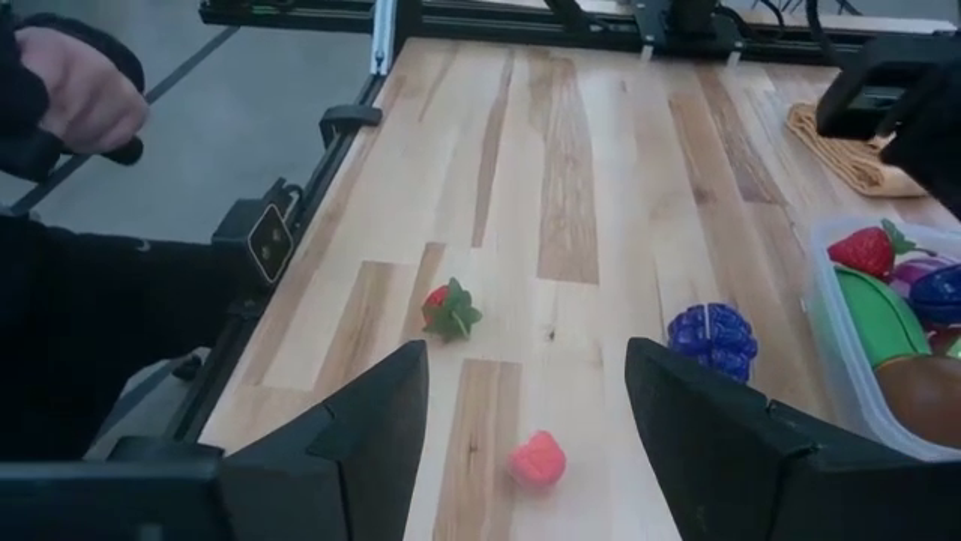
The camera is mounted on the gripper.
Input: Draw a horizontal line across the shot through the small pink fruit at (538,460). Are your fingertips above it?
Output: Yes.
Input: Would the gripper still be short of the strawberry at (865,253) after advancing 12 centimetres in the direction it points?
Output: yes
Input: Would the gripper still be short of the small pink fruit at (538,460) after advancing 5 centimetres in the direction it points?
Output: yes
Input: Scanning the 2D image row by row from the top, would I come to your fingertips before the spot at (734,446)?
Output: Yes.
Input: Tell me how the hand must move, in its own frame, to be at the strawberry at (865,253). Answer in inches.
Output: Measured from the fingertips in the gripper's own frame, the strawberry at (865,253) lies 9.4 inches right, 1.7 inches down and 8.1 inches forward.
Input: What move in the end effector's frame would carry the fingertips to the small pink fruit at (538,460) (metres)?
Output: The fingertips will meet the small pink fruit at (538,460) after a gripper-frame move of 0.018 metres right, 0.119 metres down and 0.102 metres forward.
